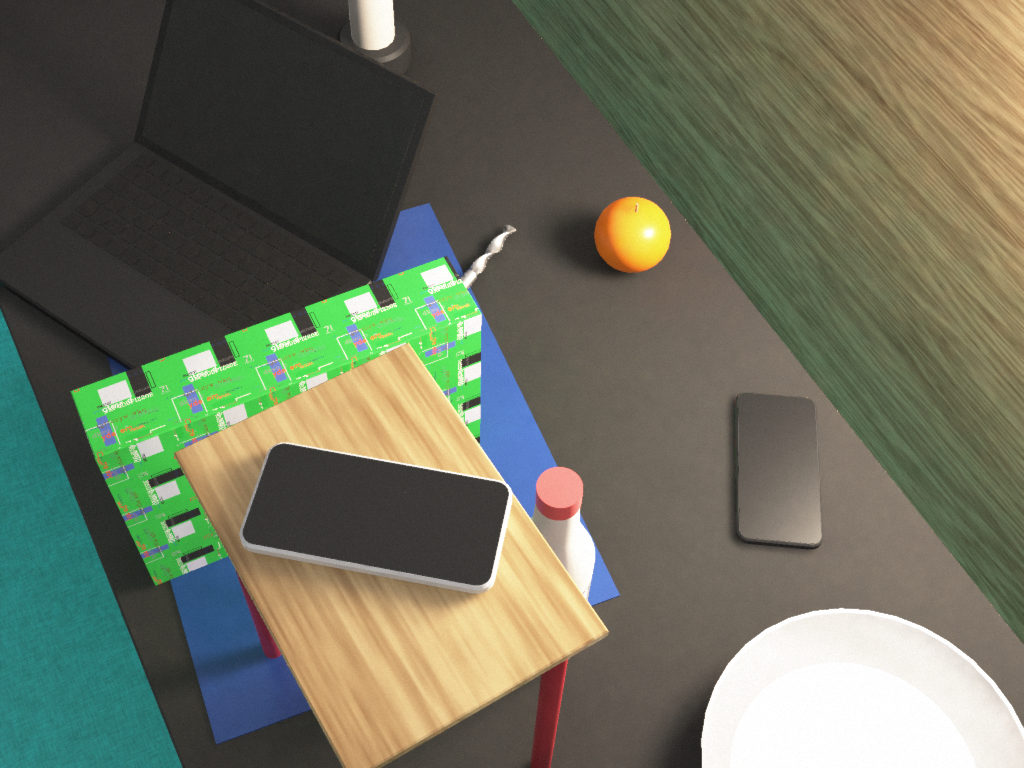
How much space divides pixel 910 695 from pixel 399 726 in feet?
1.576

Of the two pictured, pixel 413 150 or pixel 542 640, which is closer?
pixel 542 640

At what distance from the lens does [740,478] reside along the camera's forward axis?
3.570ft

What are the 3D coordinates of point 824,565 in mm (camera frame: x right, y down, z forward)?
(256, 148, 1054)

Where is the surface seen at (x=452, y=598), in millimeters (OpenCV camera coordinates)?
(-34, 121, 725)

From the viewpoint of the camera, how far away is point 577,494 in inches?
32.26

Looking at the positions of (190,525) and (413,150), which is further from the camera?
(413,150)

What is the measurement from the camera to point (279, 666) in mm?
992

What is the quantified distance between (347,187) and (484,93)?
0.807 ft

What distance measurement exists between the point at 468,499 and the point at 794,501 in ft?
1.374

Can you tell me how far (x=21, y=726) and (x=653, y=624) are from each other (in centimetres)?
110.1

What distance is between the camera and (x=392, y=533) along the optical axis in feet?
2.421

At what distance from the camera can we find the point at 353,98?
1.149 meters

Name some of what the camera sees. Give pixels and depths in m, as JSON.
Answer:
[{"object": "phone", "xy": [777, 471], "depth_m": 1.093}]

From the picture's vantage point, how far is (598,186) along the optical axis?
1280 mm

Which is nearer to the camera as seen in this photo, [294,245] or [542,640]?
[542,640]

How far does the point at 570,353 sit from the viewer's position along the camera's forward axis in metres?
1.166

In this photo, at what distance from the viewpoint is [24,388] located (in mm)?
2054
